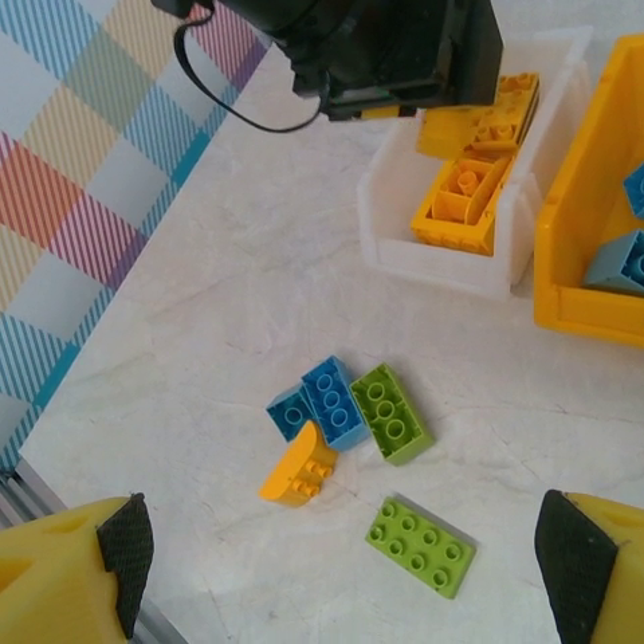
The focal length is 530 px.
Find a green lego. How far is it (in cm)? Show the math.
Location: (408, 537)
Endpoints: (374, 519), (465, 574)
Span in pixels = √((465 − 374)² + (574 − 519)²) = 106 px
Real span ≈ 6.5 cm
Distance = focal length × real span / span in pixels = 530 × 6.5 / 106 = 32.5 cm
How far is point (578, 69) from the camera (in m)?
0.332
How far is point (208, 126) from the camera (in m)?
0.764
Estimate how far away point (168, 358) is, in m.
0.535
